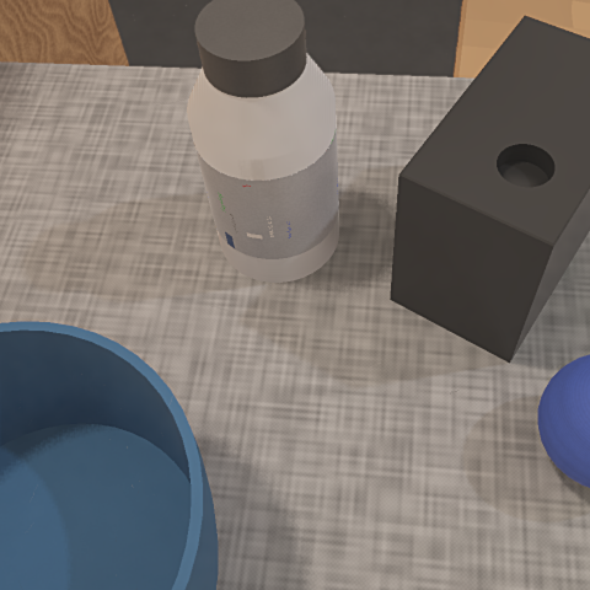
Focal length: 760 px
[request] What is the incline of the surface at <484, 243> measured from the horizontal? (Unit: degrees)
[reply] 90
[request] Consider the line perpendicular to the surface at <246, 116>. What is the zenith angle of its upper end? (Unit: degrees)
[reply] 63
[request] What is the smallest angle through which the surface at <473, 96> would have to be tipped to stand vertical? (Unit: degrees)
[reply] 90
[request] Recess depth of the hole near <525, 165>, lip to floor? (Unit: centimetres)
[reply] 0.7
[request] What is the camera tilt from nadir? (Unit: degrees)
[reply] 32
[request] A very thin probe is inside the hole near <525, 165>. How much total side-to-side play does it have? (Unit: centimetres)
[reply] 1.6
